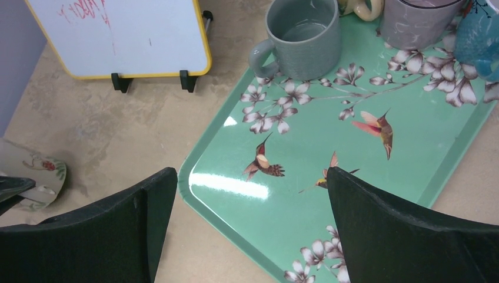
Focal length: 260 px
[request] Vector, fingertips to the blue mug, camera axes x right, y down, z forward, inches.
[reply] (9.6, -5.3, 5.0)
